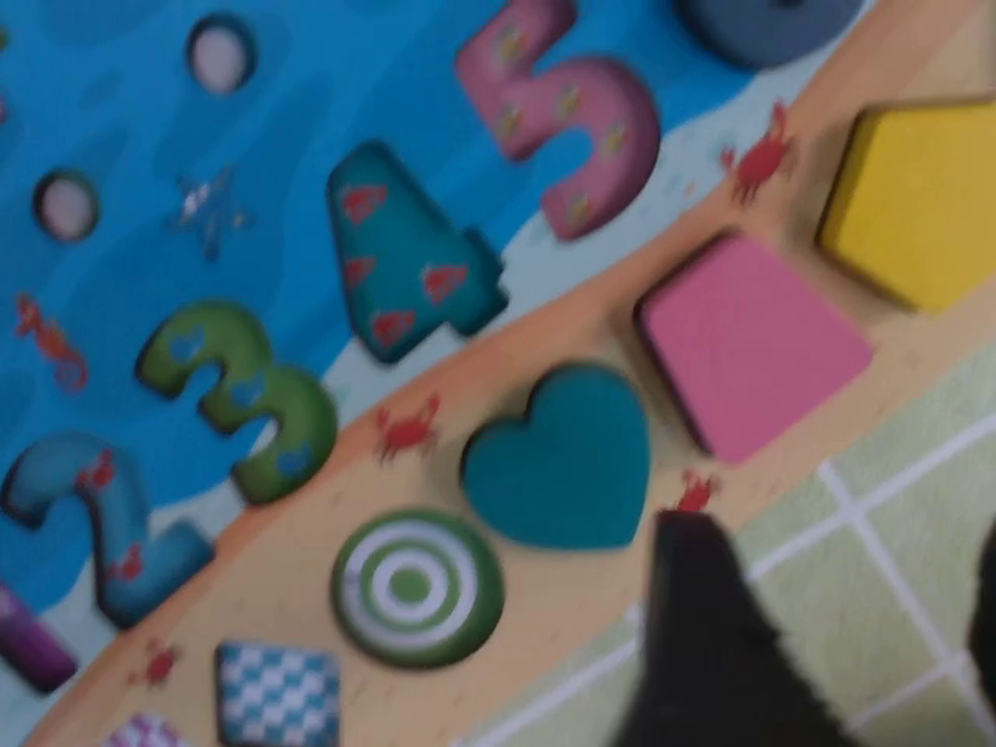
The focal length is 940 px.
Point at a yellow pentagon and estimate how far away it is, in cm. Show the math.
Location: (918, 196)
Edges: (905, 103), (905, 305)
Apparent size = 305 − 103 = 202 px
Actual size ≈ 3.5 cm
Depth = focal length × actual size ÷ apparent size = 940 × 3.5 ÷ 202 = 16.3 cm
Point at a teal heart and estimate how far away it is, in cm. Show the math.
Location: (562, 458)
Edges: (462, 455), (649, 455)
Apparent size = 649 − 462 = 187 px
Actual size ≈ 3.6 cm
Depth = focal length × actual size ÷ apparent size = 940 × 3.6 ÷ 187 = 18.1 cm
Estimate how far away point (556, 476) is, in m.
0.181
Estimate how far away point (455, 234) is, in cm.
17.7
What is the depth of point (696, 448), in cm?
18.4
